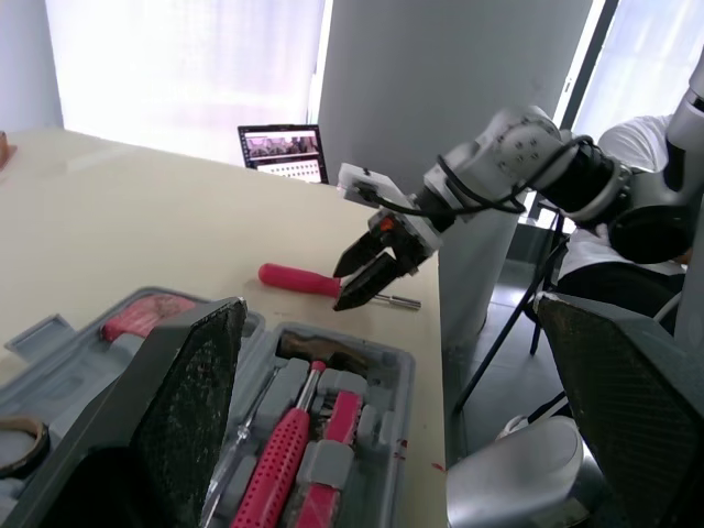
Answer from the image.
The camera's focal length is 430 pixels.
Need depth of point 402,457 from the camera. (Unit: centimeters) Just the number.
25.5

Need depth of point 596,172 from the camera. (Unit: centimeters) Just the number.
35.4

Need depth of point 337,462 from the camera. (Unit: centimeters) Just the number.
24.5

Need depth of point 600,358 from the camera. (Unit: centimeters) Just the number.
7.9

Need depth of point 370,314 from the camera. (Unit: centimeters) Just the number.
42.2

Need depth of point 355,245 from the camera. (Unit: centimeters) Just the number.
41.7

